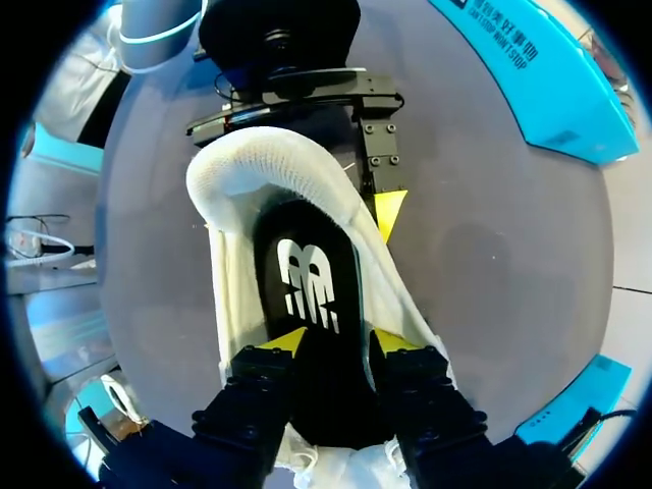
Q: How far is it from point 497,164 over to the black insole at 305,275 in inches? Roughly is fine.
A: Roughly 8 inches.
Q: Between point 176,277 and point 382,271, what's the distance in inches? Roughly is fine.
A: Roughly 8 inches.
Q: how far between point 481,112 and point 406,417
In inches, please. Roughly is fine.
A: Roughly 10 inches.
Q: the black insole at 305,275 further from lens than point 176,277
Return a boolean.
A: False
Q: Has point 350,163 got more than 4 inches of space between it and the camera? Return a boolean.
A: True
Q: So how far away from us is point 406,417 in this picture in inches? Roughly is fine.
A: Roughly 2 inches.
